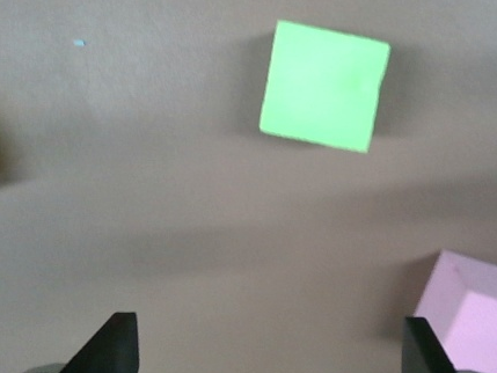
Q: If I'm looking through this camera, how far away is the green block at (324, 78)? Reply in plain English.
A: 23.9 cm.
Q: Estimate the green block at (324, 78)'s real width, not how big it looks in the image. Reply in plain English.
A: Close to 5.9 cm.
